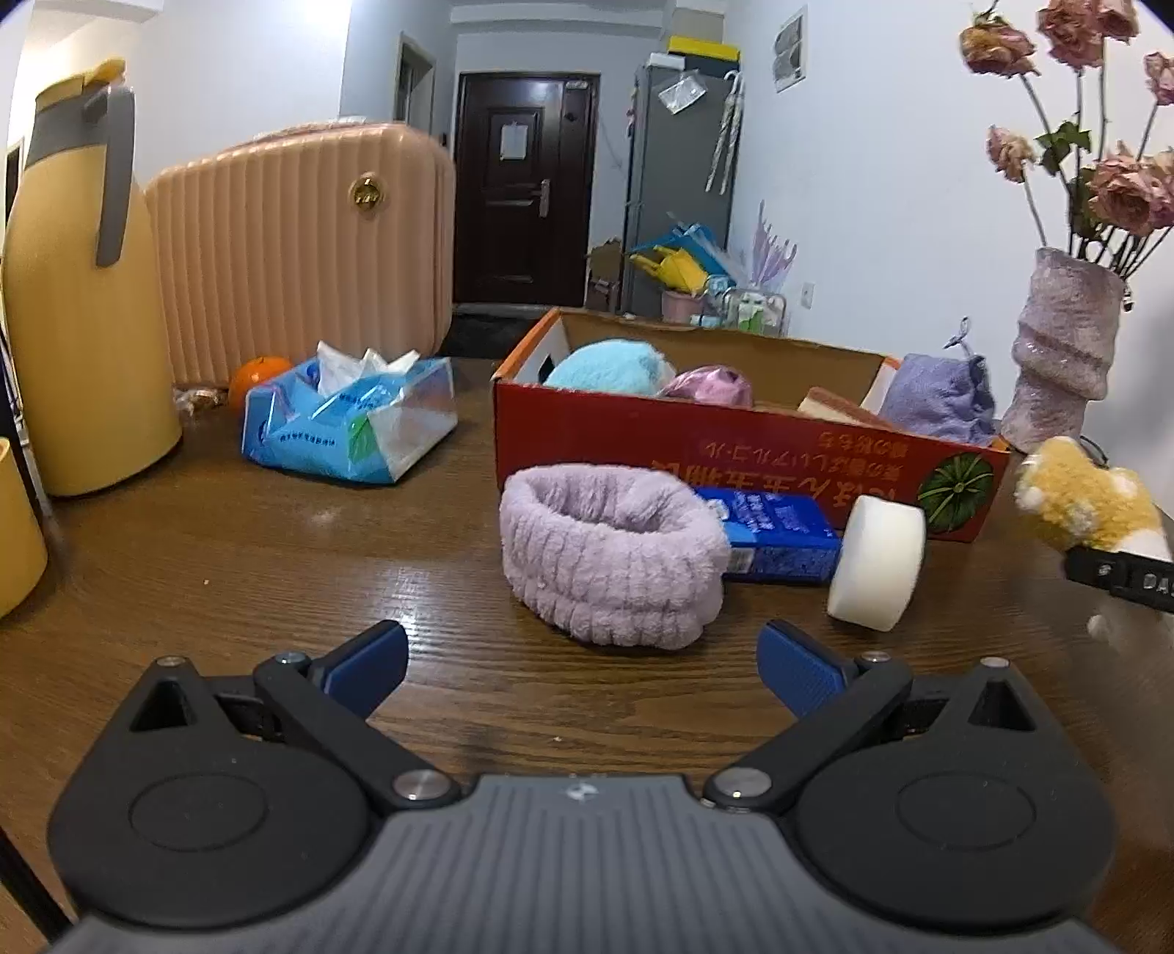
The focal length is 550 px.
The photo shows the purple pouch, relative to the lilac fluffy headband, on the right.
Pushing the blue plush to the lilac fluffy headband moves it, in depth from the camera, closer
The photo shows the tissue pack, relative to the blue plush, on the left.
If the robot picked up the white foam roll, it would carry it to the blue plush by moving it to the left in the frame.
